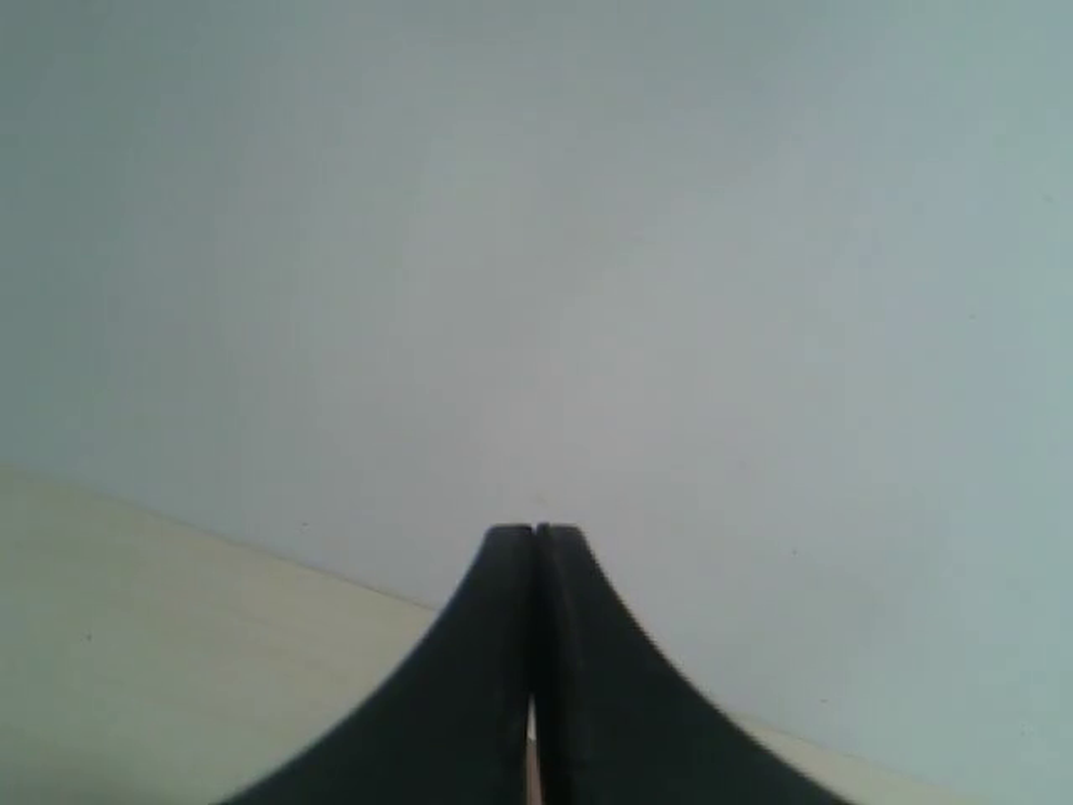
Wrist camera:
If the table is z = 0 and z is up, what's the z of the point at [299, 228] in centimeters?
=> Approx. 27cm
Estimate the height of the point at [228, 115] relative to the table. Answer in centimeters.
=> Approx. 33cm
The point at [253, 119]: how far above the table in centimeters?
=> Approx. 33cm
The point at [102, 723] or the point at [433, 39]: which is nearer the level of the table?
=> The point at [102, 723]
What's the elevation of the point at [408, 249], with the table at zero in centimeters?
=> Approx. 28cm
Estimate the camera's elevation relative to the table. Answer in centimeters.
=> Approx. 32cm
